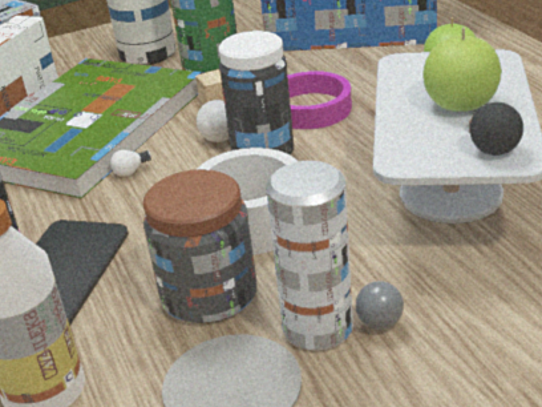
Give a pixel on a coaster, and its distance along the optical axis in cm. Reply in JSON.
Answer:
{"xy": [231, 387], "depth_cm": 58.9}

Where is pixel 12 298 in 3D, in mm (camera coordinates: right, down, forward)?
(-162, 60, 533)

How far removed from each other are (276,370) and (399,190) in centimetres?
25.3

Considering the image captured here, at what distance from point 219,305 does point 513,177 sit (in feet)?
0.777

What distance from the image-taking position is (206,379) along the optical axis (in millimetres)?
598

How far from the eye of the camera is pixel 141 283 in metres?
0.705

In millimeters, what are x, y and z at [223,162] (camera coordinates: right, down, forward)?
(-42, -36, 767)

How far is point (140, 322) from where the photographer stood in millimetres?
664

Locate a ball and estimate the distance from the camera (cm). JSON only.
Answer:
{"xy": [496, 128], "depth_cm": 62.2}

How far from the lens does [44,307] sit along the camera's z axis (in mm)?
552

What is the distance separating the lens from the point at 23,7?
1.057 meters

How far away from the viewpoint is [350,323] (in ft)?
2.028

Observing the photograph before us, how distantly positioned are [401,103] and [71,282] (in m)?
0.317

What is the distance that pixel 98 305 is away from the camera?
0.687 meters

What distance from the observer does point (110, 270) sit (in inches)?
28.52

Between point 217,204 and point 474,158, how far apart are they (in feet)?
0.652
